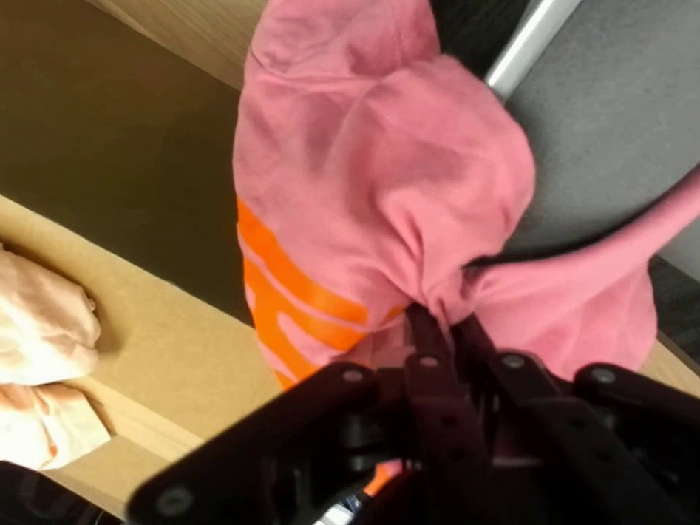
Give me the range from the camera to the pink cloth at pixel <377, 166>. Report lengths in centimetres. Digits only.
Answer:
16.3
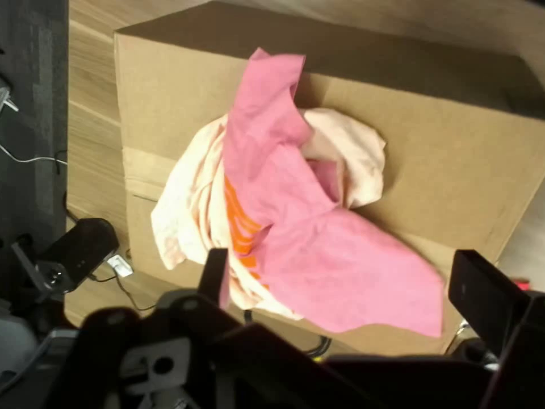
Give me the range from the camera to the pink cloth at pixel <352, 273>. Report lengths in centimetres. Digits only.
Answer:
47.6
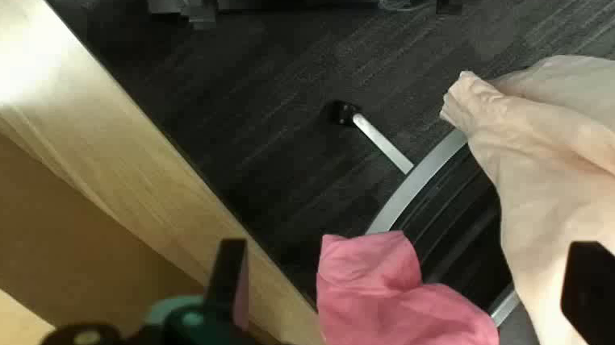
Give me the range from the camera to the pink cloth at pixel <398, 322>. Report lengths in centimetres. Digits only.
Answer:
39.8
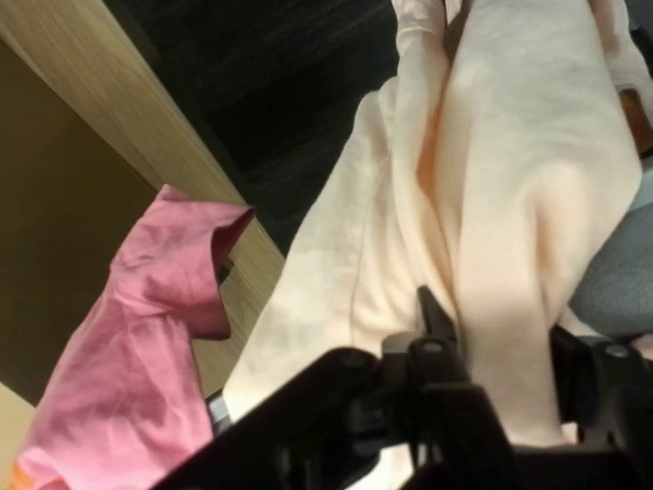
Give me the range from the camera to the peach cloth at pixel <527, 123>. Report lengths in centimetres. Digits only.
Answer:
14.9
